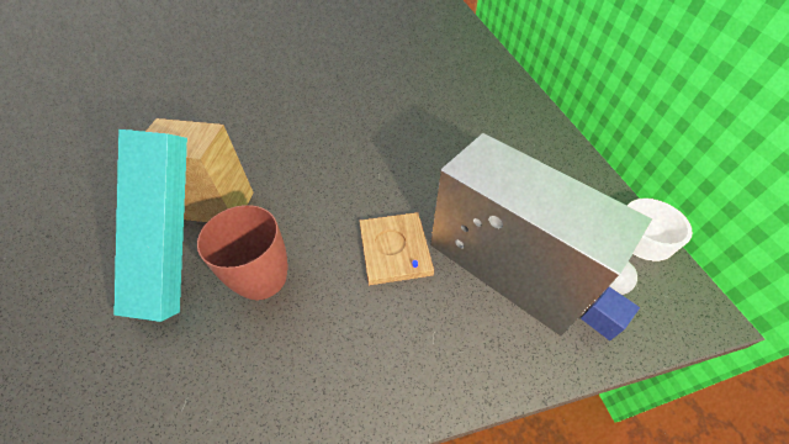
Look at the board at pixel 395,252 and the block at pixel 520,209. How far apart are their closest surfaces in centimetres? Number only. 0.6
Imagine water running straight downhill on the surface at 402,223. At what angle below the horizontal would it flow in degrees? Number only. 0
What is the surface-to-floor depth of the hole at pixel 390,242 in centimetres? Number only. 0.5
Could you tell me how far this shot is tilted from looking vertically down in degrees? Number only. 38
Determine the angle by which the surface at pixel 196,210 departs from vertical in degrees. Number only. 0
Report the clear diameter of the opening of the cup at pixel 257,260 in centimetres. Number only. 7.0
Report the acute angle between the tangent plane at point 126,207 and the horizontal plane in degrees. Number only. 43
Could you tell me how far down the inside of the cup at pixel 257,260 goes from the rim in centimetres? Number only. 7.7
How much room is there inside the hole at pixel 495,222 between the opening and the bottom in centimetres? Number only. 0.4
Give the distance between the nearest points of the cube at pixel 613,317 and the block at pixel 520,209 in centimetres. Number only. 0.7
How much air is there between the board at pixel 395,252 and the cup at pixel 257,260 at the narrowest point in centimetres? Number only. 8.4
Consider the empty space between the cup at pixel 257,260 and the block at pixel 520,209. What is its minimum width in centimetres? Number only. 15.8
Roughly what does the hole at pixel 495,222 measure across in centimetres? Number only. 1.4
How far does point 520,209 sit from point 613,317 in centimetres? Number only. 14.7
